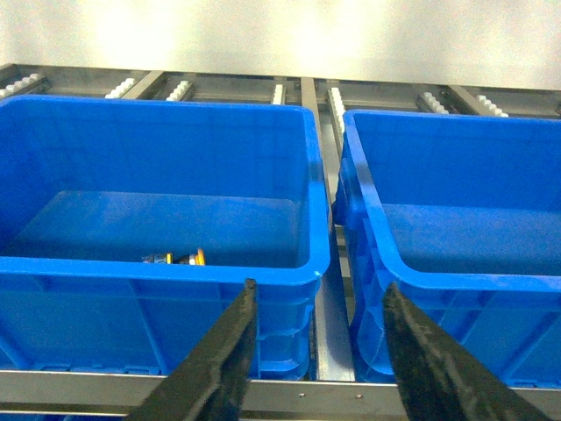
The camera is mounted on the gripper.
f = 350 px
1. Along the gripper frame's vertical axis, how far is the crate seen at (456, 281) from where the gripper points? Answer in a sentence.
Go 3.5 inches down.
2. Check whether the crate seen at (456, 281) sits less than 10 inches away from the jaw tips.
Yes.
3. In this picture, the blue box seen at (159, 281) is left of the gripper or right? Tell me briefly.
Left, that's it.
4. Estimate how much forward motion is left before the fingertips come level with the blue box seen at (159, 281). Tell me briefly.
4.5 inches more.
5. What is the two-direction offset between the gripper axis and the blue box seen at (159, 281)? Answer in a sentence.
Shift 3.9 inches left and 3.5 inches down.
